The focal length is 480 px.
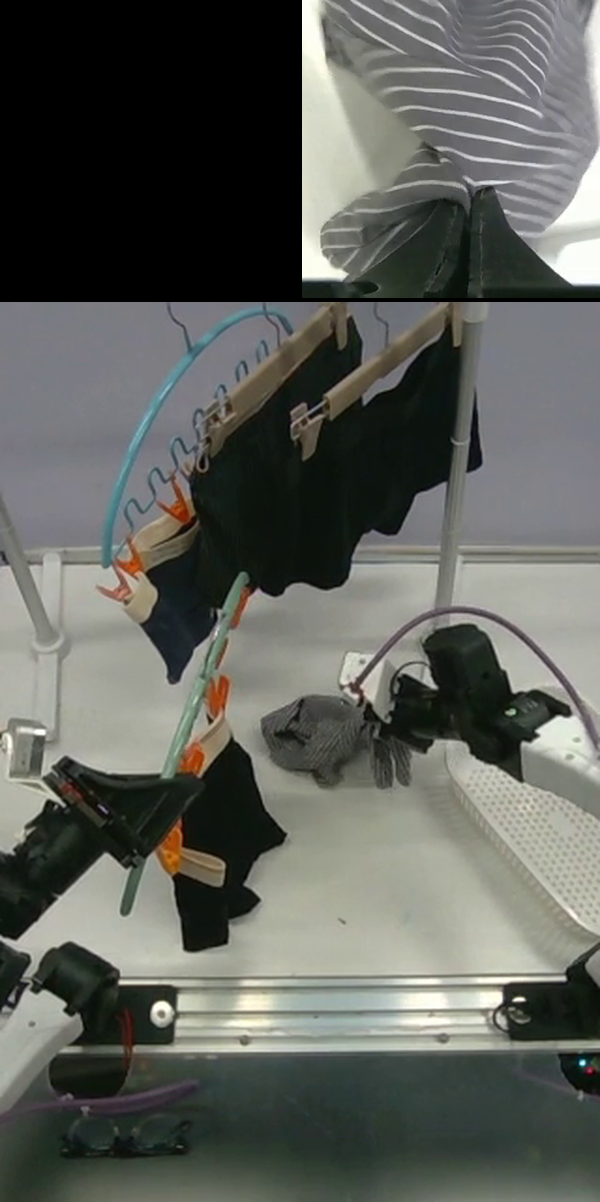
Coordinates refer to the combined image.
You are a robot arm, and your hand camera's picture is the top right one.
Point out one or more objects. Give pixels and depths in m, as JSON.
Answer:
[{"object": "striped grey underwear", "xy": [464, 59], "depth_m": 0.178}]

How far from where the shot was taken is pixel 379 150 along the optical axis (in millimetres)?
238

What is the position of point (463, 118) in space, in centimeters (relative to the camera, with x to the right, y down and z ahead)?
(0.4, -1.0, 16.3)

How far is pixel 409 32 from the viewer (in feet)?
0.607

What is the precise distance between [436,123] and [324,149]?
0.088 metres

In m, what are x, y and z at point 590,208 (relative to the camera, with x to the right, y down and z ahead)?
(0.080, 0.034, 0.270)

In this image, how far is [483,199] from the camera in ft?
0.415

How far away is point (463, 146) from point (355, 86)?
3.71 inches

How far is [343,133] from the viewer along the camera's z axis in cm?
23.3

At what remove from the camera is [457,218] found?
0.370ft

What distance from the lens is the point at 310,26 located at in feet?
0.735

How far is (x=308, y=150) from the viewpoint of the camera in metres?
0.230

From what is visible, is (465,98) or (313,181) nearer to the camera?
(465,98)

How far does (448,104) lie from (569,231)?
0.438 ft

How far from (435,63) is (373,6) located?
0.135 feet

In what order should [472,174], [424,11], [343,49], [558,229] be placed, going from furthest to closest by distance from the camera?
[558,229], [343,49], [424,11], [472,174]

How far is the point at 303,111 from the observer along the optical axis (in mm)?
228

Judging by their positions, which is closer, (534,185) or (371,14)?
(534,185)
